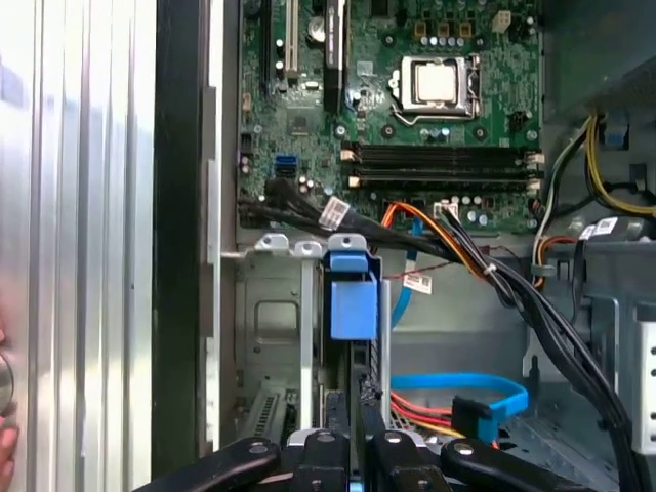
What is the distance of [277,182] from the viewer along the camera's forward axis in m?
0.28

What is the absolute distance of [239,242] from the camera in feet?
1.08

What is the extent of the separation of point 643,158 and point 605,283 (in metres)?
0.16

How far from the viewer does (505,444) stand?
27.9 centimetres

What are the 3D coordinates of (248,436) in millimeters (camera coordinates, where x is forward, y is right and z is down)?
(249, -48, 114)

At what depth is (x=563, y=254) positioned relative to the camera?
0.29 meters

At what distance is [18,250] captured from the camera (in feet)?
1.11

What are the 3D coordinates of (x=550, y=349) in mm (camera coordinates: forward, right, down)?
(230, 128, 55)

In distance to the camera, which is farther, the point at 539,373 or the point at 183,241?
the point at 539,373

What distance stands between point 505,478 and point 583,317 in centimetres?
29.2

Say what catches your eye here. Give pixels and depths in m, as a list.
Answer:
- disk (355, 306): 0.186 m

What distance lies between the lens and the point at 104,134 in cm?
34.1

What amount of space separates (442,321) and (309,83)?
0.23 meters

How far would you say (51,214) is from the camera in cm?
33.9

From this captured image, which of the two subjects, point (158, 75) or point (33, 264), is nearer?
point (158, 75)

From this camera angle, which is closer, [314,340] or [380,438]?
[380,438]

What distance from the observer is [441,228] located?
10.91 inches

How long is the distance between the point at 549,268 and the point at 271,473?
269 millimetres
